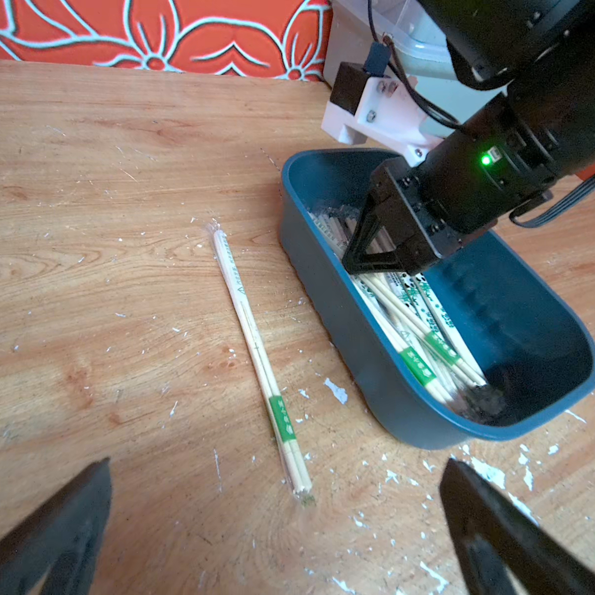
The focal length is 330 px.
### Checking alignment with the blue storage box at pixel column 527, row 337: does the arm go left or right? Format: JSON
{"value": "right"}

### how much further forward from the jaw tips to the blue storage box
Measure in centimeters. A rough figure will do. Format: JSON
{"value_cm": 16}

